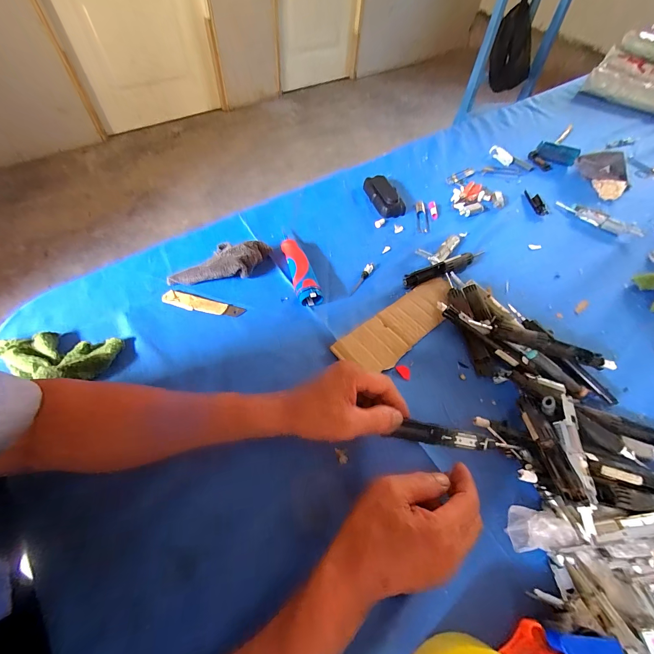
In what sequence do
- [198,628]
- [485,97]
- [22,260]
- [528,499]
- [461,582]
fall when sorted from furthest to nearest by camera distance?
[22,260], [485,97], [528,499], [461,582], [198,628]

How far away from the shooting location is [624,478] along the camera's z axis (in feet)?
1.03

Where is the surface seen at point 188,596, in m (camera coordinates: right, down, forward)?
(-0.119, 0.232, 0.268)

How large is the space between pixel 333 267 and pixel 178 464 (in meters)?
0.34

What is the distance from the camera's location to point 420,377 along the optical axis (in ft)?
1.32

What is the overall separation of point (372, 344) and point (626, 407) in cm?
32.9

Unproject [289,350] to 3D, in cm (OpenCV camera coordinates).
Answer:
(-5.0, 3.1, 41.3)

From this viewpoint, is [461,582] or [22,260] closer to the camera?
[461,582]

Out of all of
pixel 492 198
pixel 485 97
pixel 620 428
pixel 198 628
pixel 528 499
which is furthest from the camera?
pixel 485 97

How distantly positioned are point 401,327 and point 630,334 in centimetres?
33.7

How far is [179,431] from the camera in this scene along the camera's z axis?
0.30 meters

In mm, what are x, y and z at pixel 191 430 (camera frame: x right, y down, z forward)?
(-132, 100, 302)

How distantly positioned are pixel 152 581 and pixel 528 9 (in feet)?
6.14

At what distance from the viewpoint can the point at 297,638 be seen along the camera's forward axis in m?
0.21

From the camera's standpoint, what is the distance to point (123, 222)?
146.6cm

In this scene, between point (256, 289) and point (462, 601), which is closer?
point (462, 601)

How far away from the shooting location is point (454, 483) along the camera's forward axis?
0.29 meters

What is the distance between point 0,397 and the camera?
255mm

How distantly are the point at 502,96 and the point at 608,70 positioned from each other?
47.5 cm

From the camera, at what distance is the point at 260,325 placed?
0.44 m

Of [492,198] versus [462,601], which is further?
[492,198]

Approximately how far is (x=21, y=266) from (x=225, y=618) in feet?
6.29

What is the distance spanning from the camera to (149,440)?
294 mm
